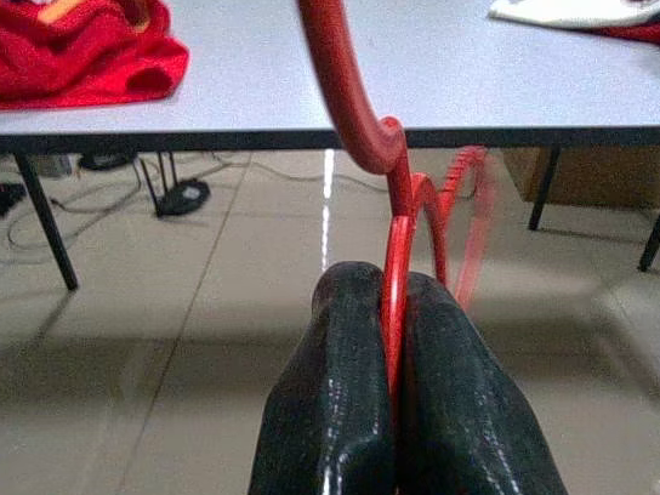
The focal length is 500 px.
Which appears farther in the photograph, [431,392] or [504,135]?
[504,135]

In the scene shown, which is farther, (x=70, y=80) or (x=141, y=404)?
(x=141, y=404)

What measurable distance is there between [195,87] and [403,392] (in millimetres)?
535

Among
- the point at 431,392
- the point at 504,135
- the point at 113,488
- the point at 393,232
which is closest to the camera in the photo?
the point at 431,392

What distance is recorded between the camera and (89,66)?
0.48 metres

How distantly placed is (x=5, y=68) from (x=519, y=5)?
782 millimetres

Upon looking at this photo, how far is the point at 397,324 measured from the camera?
7.6 centimetres

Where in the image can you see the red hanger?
[394, 277]

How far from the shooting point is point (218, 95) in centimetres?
51.9

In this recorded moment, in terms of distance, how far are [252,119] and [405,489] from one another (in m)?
0.44

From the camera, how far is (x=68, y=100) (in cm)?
46.7

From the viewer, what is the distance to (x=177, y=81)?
20.43 inches

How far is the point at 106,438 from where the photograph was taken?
3.385 feet

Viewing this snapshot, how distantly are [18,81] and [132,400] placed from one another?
84.0 centimetres

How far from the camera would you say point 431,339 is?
6.9 centimetres

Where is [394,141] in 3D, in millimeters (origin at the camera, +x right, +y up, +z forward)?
(10, 17, 77)

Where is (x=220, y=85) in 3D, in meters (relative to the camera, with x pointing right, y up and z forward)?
(-0.122, 0.181, 0.546)

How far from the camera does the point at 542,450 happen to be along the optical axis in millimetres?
58
